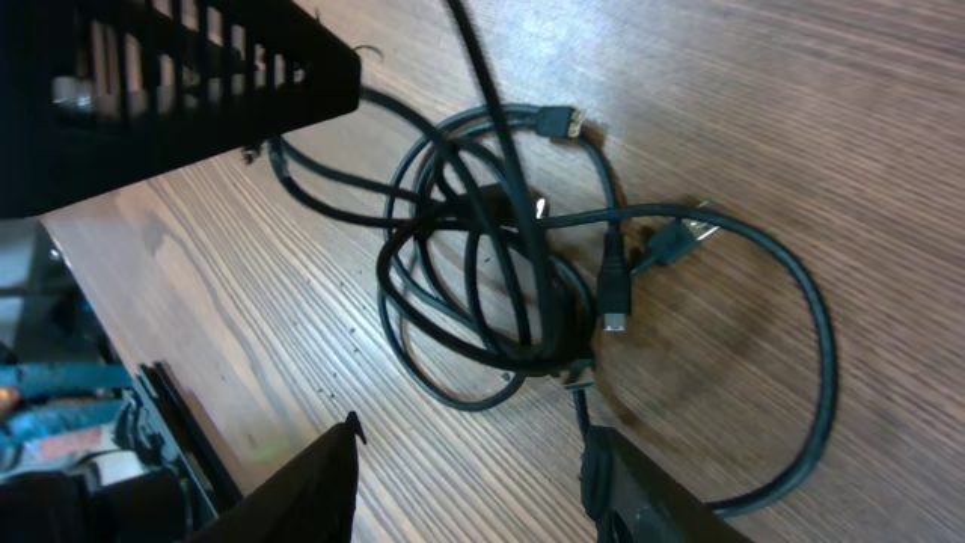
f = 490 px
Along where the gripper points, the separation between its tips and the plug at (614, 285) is 12.5cm.
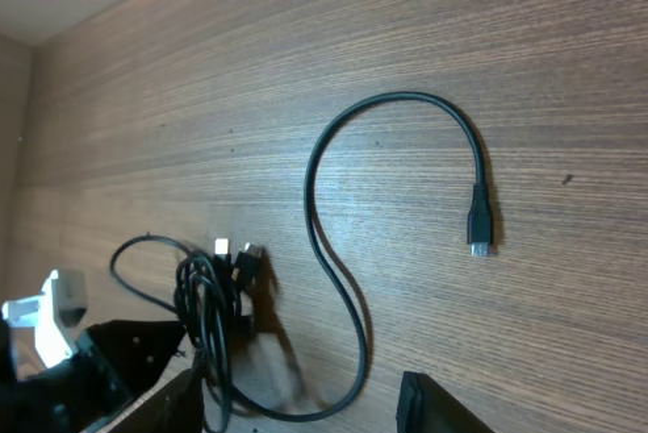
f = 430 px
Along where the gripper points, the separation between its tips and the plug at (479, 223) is 17.2cm.
